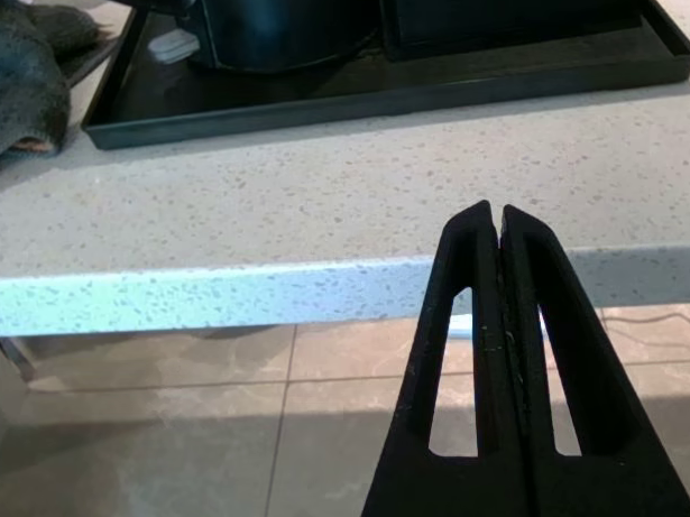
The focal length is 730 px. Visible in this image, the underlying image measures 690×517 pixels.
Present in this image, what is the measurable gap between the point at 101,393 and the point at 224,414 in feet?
0.877

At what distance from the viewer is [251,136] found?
436 millimetres

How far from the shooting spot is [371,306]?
13.89 inches

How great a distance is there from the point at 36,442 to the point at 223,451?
368mm

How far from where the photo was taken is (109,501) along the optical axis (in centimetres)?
132.2

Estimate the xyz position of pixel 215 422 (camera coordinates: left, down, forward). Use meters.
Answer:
(0.238, 0.309, 1.407)

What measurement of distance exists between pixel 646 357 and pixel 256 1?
3.657 feet

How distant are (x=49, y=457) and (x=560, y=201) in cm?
130.2

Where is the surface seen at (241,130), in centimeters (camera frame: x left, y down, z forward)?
(5.9, -7.5, 43.7)

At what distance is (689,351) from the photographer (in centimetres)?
130.1

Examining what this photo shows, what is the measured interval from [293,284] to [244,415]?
3.635 ft

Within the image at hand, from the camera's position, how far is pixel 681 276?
0.325 m

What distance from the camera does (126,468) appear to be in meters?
1.366

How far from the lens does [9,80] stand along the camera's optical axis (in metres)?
0.457

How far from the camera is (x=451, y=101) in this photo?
42.6cm

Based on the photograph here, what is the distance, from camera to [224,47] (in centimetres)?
47.2

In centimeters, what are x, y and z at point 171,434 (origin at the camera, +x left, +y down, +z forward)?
(31.9, 32.9, 140.3)

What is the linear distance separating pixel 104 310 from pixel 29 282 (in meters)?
0.037
